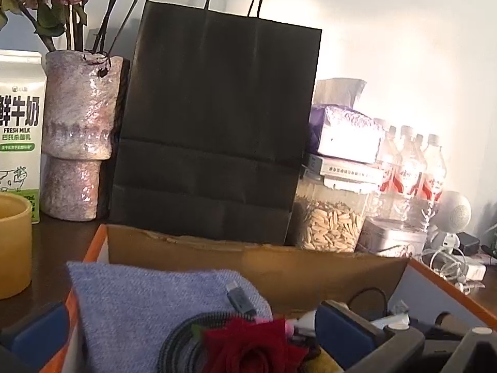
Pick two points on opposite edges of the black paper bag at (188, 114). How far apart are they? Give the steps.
Physical size ≈ 24.9 cm
Opposite edges: (125, 104), (306, 134)
Apparent size = √((306 - 125)² + (134 - 104)²) = 183 px
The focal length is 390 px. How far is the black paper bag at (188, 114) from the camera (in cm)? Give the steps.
Distance from the camera = focal length · physical size / apparent size = 390 · 24.9 / 183 = 53.1 cm
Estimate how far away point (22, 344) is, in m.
0.096
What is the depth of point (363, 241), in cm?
56.1
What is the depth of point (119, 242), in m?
0.338
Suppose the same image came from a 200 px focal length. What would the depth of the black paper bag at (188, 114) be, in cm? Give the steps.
Distance from the camera = focal length · physical size / apparent size = 200 · 24.9 / 183 = 27.2 cm
